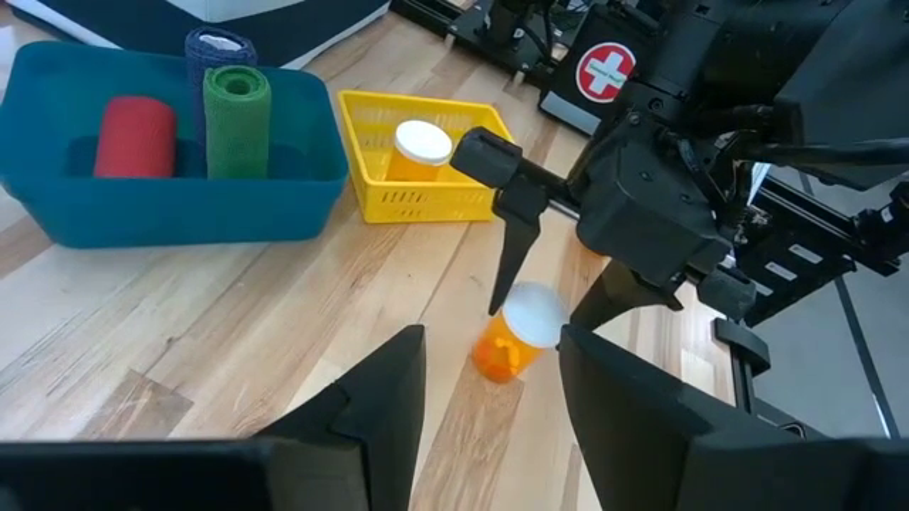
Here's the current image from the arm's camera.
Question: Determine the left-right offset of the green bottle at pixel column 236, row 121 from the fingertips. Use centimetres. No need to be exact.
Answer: 14 cm to the left

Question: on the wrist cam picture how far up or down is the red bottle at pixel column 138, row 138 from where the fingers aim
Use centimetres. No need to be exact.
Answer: 3 cm up

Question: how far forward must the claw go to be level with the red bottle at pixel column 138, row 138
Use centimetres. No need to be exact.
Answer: 22 cm

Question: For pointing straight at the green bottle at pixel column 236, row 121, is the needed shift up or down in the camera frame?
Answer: Up

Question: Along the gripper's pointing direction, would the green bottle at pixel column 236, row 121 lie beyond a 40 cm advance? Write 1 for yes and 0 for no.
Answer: 0

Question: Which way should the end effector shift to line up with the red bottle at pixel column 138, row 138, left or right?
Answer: Left

